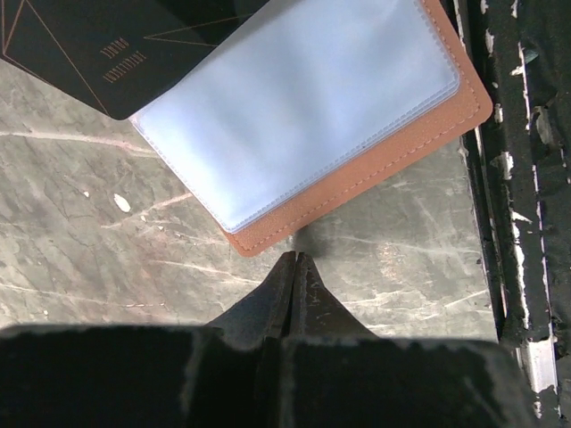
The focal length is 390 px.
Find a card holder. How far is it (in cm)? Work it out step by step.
Position in the image: (338, 88)
Edges: (179, 176), (447, 20)
Size in pixels = √((447 - 179)² + (176 - 20)²) = 310 px
Physical size ≈ 10.0 cm
Distance from the camera = focal length · physical size / size in pixels = 390 · 10.0 / 310 = 12.6 cm
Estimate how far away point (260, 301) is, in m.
0.094
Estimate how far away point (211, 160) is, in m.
0.133
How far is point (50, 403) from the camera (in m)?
0.030
